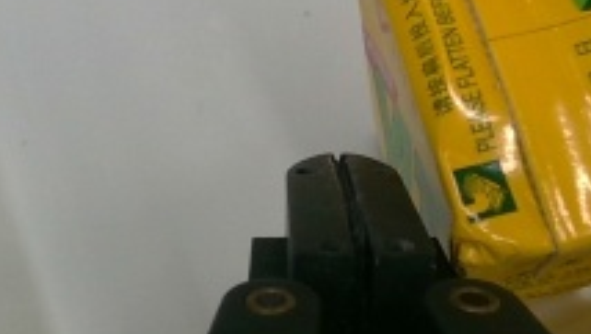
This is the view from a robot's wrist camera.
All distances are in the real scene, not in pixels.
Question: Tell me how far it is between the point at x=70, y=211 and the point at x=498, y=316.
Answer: Approx. 6.6in.

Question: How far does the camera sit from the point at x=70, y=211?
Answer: Approx. 8.1in.

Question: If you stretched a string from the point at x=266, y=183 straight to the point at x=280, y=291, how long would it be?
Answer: Approx. 4.7in.

